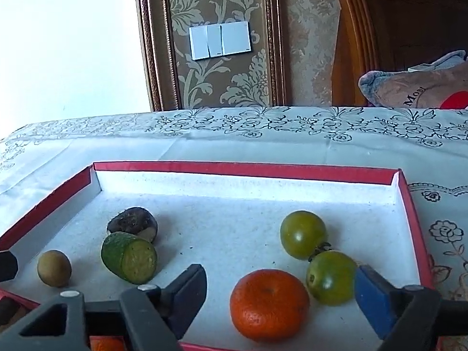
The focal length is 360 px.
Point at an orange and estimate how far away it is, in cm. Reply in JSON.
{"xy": [268, 300], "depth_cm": 18.3}
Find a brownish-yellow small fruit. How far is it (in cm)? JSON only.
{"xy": [53, 266], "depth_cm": 22.1}
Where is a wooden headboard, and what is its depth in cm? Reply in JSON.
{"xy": [400, 21], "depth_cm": 117.2}
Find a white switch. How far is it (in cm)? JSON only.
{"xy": [199, 42], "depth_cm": 86.9}
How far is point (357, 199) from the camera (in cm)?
30.9
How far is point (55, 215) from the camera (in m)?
0.295
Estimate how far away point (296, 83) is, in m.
1.154
